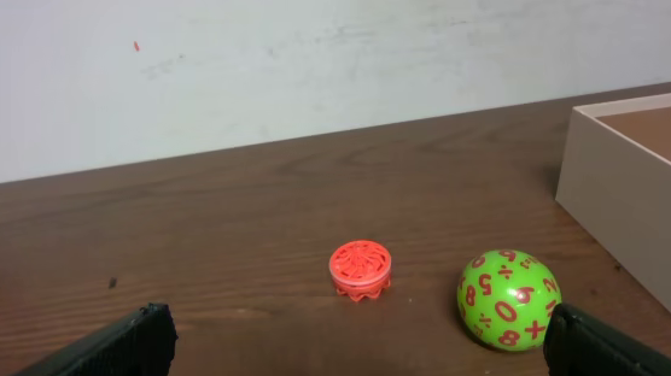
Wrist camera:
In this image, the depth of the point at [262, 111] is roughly 58 centimetres.
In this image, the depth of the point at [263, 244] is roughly 40 centimetres.
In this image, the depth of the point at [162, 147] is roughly 60 centimetres.
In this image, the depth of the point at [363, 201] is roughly 44 centimetres.
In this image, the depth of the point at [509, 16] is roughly 54 centimetres.
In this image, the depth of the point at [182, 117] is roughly 58 centimetres.
